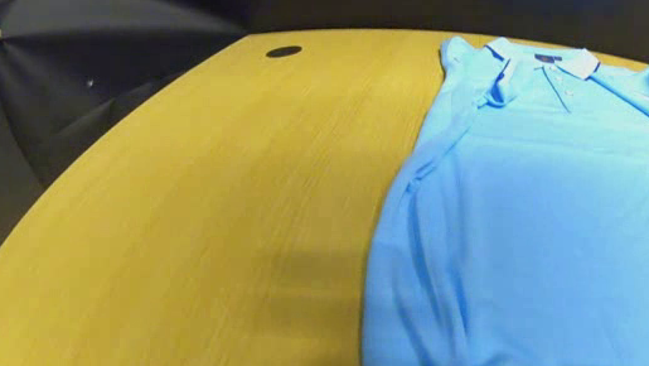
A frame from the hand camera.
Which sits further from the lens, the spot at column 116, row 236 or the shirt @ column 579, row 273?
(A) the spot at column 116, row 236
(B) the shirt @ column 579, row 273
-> (A)
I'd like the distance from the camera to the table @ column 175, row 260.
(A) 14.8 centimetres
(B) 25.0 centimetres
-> (B)
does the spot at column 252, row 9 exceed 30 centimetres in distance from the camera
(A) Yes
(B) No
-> (A)
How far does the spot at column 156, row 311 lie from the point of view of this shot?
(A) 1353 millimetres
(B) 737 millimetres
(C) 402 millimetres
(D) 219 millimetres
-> (D)
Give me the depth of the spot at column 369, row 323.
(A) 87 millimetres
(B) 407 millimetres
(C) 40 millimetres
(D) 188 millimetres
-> (D)
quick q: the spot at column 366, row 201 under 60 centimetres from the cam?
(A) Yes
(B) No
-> (A)
